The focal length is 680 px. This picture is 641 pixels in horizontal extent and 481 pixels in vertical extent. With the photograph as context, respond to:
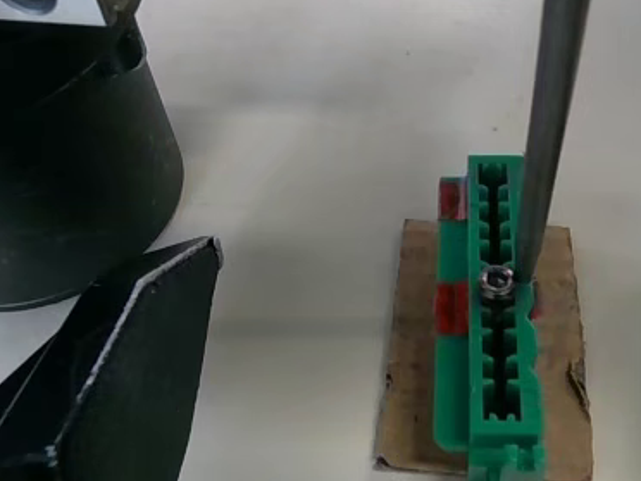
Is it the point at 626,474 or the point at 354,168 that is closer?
the point at 626,474

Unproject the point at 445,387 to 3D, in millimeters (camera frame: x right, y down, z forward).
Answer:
(16, 18, 84)

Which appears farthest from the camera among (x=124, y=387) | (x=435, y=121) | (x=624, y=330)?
(x=435, y=121)

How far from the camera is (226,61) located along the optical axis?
141 mm

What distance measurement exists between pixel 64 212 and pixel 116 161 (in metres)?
0.010

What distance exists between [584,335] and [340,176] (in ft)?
0.159

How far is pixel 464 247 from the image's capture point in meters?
0.095

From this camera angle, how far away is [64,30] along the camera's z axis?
3.30 inches

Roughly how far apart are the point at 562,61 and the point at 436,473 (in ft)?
0.183

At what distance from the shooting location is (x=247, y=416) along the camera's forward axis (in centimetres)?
9.5

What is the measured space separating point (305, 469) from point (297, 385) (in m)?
0.012

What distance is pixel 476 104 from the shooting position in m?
0.124

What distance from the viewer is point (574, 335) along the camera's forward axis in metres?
0.092

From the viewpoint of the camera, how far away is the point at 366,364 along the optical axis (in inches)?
3.80

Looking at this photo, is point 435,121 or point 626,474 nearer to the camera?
point 626,474

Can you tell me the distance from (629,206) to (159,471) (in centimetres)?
8.0

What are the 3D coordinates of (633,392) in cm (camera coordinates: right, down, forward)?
(4.2, 2.1, 8.8)

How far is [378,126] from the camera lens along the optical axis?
0.124 meters

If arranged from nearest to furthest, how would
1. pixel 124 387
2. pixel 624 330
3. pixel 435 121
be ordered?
pixel 124 387 → pixel 624 330 → pixel 435 121

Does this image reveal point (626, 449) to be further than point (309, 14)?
No

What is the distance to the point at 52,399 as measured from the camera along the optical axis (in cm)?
6.4

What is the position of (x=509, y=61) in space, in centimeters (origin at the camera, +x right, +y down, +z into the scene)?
(3.7, -3.6, 13.0)
